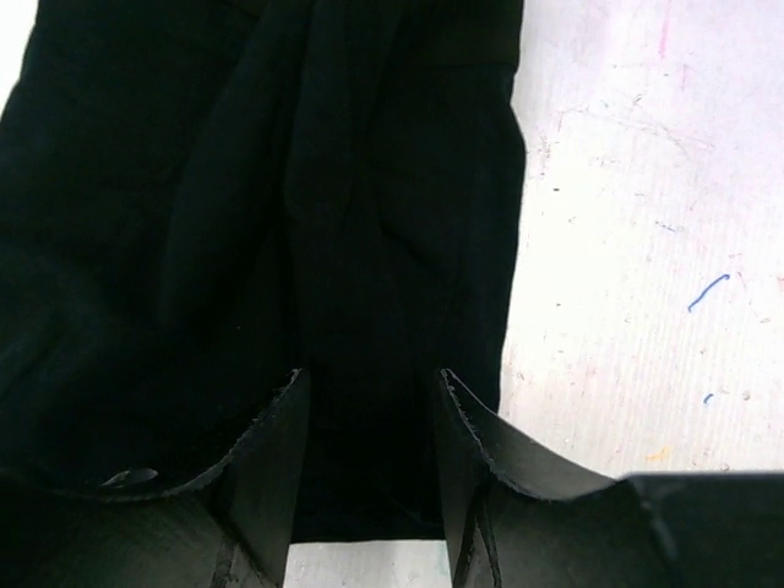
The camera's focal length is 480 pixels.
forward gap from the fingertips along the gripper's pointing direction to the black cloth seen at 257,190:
4.8 cm
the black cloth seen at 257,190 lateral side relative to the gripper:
Left
